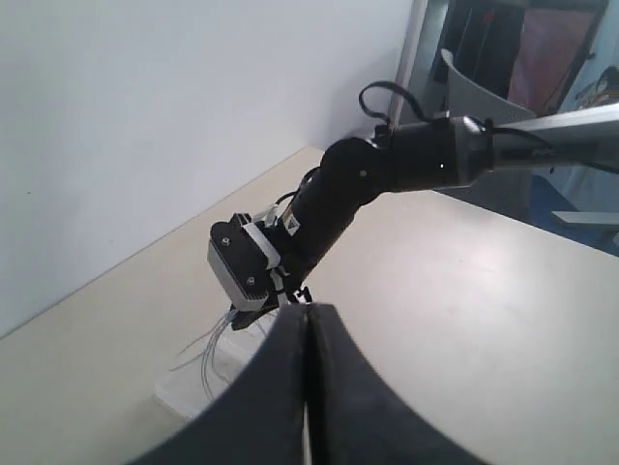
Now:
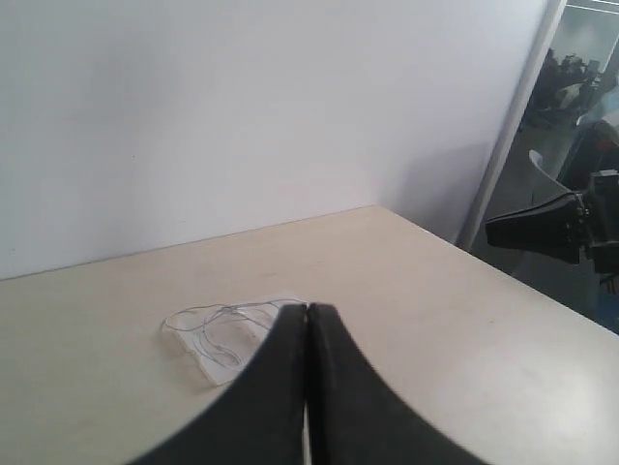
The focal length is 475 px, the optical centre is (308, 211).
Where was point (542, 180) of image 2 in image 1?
[461, 82]
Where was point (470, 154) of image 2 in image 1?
[383, 62]
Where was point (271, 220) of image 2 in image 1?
[207, 200]
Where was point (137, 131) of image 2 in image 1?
[26, 161]
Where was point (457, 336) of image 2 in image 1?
[438, 288]
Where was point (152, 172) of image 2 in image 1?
[59, 203]
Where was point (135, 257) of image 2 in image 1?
[67, 301]
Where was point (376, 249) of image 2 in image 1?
hidden
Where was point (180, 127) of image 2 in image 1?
[80, 138]
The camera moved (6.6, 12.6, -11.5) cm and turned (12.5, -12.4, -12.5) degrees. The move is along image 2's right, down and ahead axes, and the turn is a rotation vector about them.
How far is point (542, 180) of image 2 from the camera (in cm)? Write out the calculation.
Match in image 1: (461, 82)
Lens distortion: small
With the camera's turn undone = (461, 82) rotated by (-12.5, 12.4, 12.5) degrees = (594, 231)
Shift in x = 594 − 542 = 52 px
Pixels from centre = 594 − 308 = 286 px
Depth = (focal length × move right − pixels from centre × move ahead) / shift = (475 × 6.6 − 286 × (-11.5)) / 52 = (3135 − (-3289)) / 52 = 6424 / 52 = 123.5 cm
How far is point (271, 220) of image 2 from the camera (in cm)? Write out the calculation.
Match in image 1: (207, 200)
Lens distortion: small
With the camera's turn undone = (207, 200) rotated by (-12.5, 12.4, 12.5) degrees = (304, 293)
Shift in y = 293 − 220 = 73 px
Pixels from centre = 293 − 211 = 82 px
Depth = (focal length × move down − pixels from centre × move ahead) / shift = (475 × 12.6 − 82 × (-11.5)) / 73 = (5985 − (-943)) / 73 = 6928 / 73 = 94.9 cm
